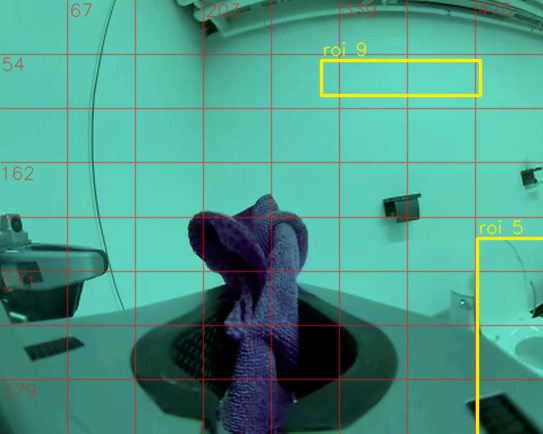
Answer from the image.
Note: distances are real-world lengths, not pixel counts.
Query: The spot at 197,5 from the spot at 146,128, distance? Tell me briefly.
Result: 104.0 cm
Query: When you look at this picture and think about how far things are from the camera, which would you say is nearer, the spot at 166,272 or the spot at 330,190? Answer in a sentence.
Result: I'd say the spot at 166,272.
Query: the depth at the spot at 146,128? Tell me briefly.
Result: About 73.2 cm from the camera.
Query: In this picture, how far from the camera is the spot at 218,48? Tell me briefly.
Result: Roughly 122.0 cm.
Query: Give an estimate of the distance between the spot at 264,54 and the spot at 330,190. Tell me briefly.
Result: roughly 109.0 cm
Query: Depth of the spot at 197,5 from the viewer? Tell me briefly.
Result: Close to 84.7 cm.
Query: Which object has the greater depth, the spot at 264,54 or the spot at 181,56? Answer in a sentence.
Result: The spot at 264,54 is more distant.
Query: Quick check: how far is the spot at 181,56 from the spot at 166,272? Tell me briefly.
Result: Roughly 126.6 cm in a straight line.
